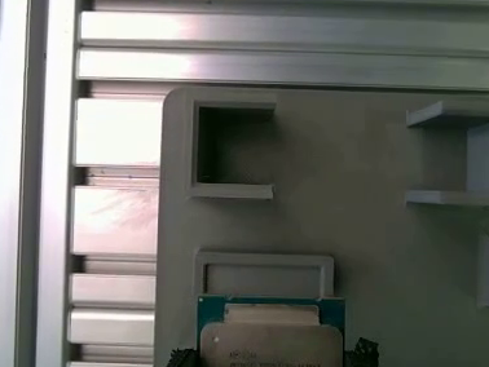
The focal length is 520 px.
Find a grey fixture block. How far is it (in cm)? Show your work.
Location: (487, 132)
Opposite edges: (467, 100), (467, 204)
Size in pixels = 204 − 100 = 104 px
True size ≈ 3.9 cm
Depth = focal length × true size ÷ size in pixels = 520 × 3.9 ÷ 104 = 19.5 cm
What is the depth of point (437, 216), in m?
0.225
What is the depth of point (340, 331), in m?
0.156
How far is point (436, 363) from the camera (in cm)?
22.4
